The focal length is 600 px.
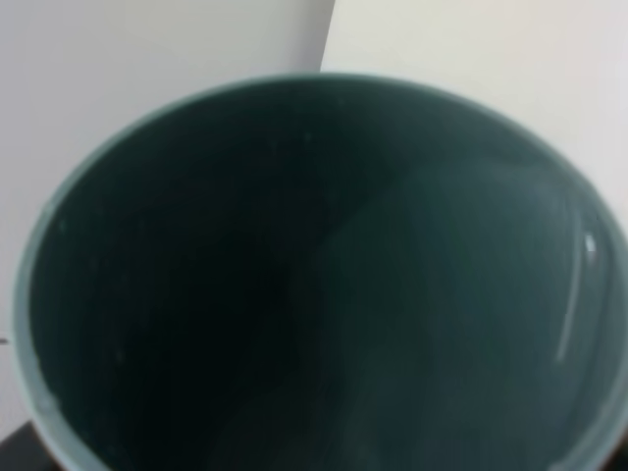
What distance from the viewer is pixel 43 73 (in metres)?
0.36

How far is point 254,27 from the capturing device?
15.69 inches

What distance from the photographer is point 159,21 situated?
37.7 centimetres

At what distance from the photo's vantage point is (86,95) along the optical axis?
0.38 meters

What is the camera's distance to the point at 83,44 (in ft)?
1.20

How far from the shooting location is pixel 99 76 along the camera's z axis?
374 millimetres

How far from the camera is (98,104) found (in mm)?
378

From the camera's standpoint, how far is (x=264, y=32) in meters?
0.40

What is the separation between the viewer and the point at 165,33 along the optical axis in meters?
0.38
